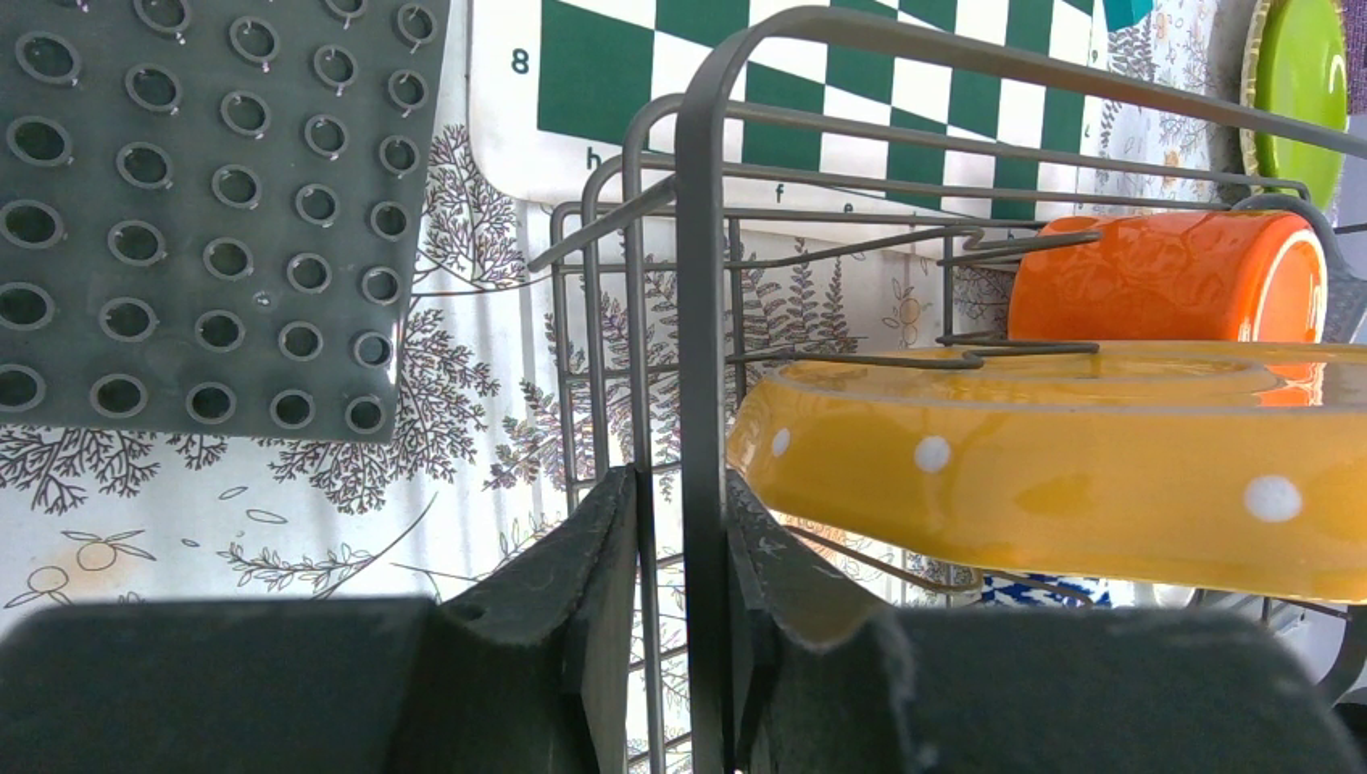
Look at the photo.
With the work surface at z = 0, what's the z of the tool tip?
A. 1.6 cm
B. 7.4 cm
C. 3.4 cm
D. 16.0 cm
B
